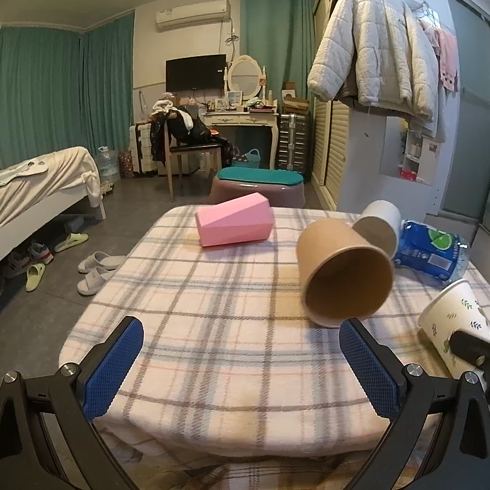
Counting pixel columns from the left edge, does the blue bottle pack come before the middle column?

no

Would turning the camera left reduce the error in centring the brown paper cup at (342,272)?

no

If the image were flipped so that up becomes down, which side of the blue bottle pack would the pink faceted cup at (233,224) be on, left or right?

left

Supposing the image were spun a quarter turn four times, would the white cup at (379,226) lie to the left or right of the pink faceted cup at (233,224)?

right

